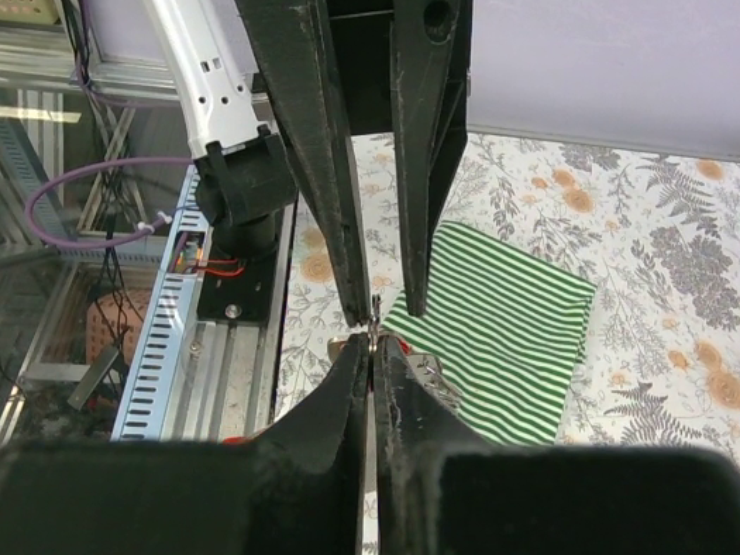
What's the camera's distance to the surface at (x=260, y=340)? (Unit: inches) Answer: Approximately 21.3in.
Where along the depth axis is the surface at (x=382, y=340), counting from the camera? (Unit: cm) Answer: About 13.8cm from the camera.
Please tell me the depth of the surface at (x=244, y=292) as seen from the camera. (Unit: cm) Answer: Close to 55.9cm.
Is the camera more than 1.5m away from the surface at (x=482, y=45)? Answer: No.
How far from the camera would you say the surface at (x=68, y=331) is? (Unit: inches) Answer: Maybe 20.5in.
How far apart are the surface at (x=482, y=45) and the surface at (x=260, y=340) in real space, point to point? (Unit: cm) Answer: Just about 49.2cm.
